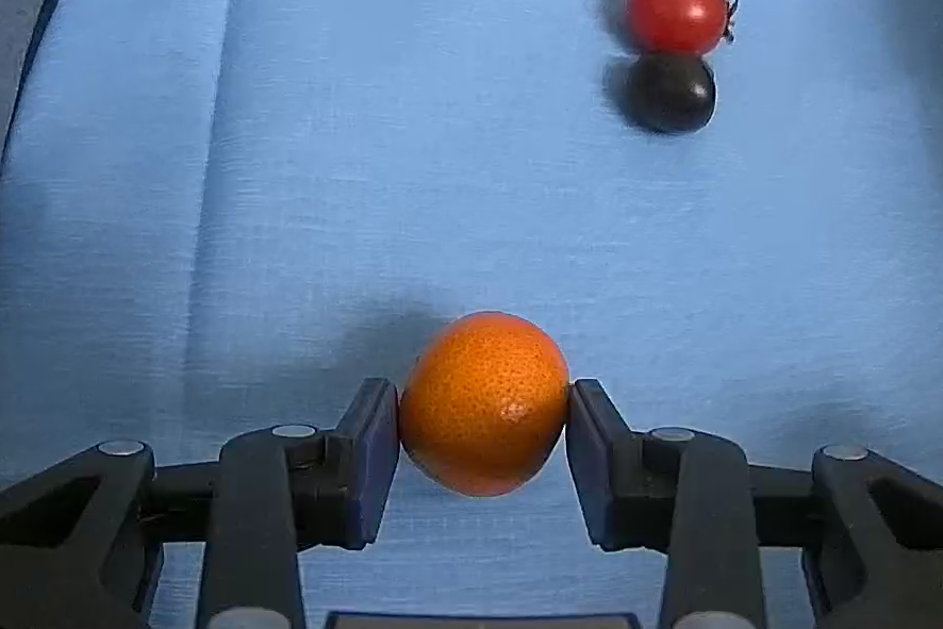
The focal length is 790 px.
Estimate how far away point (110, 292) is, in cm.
19.6
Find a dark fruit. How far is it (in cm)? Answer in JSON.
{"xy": [671, 88], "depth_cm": 22.9}
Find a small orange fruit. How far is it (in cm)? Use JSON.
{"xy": [482, 415], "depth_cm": 13.8}
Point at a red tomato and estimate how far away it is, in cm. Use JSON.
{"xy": [677, 6], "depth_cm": 23.5}
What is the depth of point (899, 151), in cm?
25.6
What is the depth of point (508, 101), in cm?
23.6
